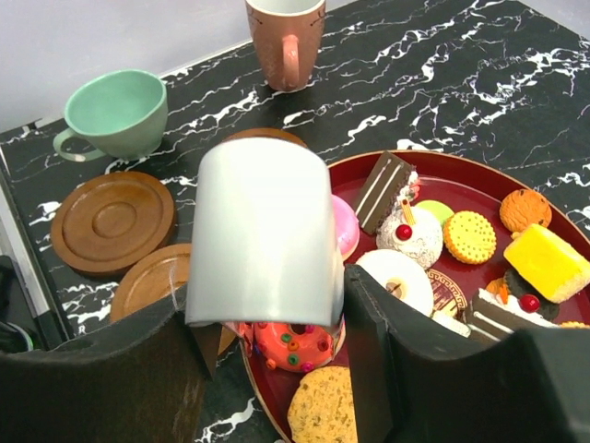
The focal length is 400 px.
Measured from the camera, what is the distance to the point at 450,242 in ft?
1.107

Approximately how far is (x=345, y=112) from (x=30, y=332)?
0.367 meters

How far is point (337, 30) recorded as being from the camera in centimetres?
54.3

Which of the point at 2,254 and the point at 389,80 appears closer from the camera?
the point at 2,254

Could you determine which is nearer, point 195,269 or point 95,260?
point 195,269

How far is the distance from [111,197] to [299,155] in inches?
12.53

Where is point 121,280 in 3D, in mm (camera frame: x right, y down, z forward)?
(-149, 50, 344)

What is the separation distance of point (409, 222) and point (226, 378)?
188 mm

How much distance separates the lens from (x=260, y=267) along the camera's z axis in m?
0.099

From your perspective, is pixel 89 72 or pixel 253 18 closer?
pixel 253 18

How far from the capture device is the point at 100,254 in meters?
0.347

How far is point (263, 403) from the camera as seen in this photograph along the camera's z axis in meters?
0.263

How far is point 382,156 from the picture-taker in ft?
1.171

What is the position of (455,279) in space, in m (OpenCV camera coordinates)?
(0.137, 0.049, 0.337)

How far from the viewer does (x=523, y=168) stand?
0.409m

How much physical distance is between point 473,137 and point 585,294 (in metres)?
0.194

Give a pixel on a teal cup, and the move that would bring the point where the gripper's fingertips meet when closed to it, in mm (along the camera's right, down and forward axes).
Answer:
(117, 108), offset (-176, -134, 261)

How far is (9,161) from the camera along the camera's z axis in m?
0.419
